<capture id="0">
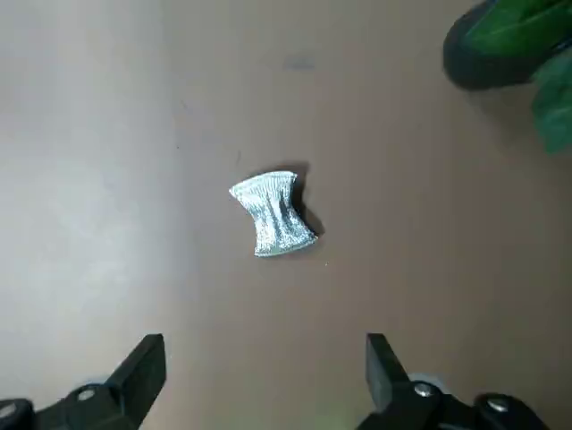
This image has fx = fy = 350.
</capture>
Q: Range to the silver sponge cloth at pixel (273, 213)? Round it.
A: Its depth is about 19 in.
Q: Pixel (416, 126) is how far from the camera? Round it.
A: It's 18 in away.
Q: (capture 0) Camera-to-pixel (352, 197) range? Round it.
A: That's 19 in.
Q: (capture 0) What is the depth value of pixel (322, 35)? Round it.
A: About 17 in from the camera.
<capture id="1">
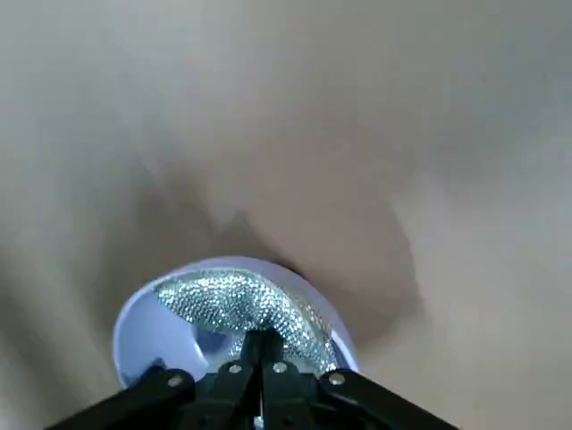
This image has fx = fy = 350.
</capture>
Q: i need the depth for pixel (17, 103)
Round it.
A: I'd estimate 8 in.
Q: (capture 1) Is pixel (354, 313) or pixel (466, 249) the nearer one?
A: Pixel (466, 249) is in front.
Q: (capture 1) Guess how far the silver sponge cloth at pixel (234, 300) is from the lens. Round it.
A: The depth is 6 in.
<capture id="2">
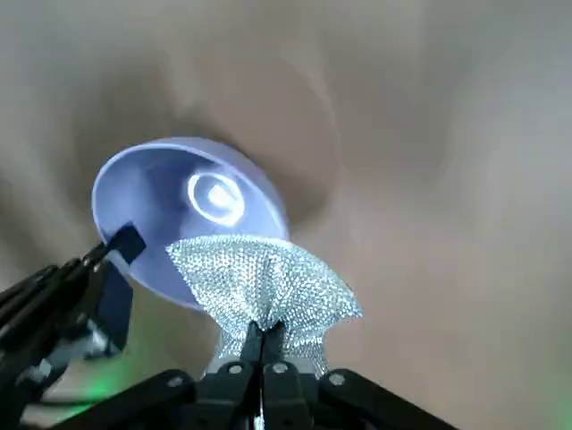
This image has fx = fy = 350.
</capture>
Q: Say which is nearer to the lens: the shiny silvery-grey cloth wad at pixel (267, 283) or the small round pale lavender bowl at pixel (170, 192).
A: The shiny silvery-grey cloth wad, by the look of it.
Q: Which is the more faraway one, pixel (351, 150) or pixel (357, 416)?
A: Pixel (351, 150) is farther.
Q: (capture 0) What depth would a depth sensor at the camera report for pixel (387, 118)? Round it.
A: Somewhere near 18 in.
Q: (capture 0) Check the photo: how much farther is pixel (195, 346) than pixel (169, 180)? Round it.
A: Roughly 3 in.
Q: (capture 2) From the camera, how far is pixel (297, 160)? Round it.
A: 10 in or so.
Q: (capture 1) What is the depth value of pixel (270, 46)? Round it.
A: Around 7 in.
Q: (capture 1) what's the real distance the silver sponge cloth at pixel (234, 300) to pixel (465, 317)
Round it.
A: Somewhere around 5 in.
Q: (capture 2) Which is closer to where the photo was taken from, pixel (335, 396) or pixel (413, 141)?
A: That would be pixel (335, 396).
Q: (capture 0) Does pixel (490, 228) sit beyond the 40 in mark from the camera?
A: nope
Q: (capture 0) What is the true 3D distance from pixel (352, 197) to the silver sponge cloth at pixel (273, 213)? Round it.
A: That's roughly 5 in.
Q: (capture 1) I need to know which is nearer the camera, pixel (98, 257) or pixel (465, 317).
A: The nearer one is pixel (465, 317).
